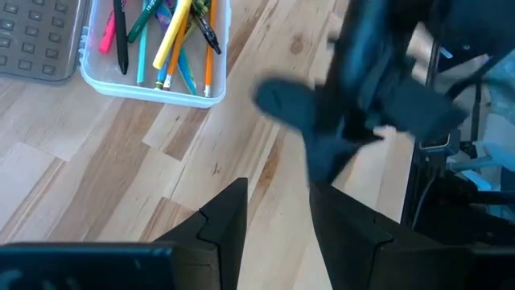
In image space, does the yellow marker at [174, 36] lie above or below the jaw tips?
Above.

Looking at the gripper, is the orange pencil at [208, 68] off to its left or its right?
left

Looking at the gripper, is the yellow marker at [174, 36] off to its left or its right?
left

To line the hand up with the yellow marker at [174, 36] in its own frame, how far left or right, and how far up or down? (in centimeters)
9.9 to the left, then 7.1 up

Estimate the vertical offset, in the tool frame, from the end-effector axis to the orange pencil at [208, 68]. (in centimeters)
3.8 up

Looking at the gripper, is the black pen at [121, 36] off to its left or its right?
left

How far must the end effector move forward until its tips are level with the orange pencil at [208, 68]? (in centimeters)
21.8

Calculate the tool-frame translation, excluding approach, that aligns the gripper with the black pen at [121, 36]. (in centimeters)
15.3 to the left, then 7.1 up

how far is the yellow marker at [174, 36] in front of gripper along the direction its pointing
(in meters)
0.196

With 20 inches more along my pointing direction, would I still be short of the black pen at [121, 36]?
No.

